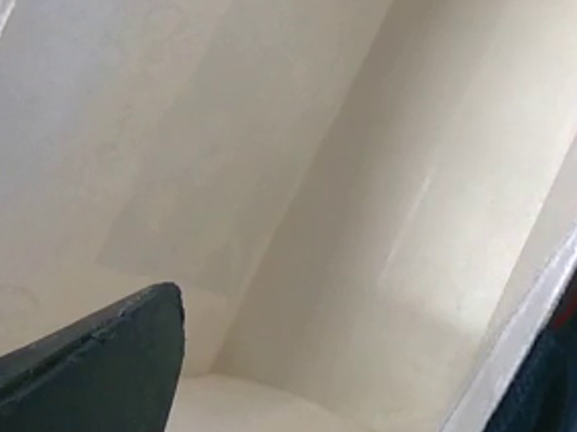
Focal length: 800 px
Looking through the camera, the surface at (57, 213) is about twenty-four centimetres away.
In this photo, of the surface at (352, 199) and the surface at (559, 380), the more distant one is the surface at (352, 199).
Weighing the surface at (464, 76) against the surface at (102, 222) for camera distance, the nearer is the surface at (102, 222).
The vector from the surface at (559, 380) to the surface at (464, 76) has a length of twenty-eight centimetres.
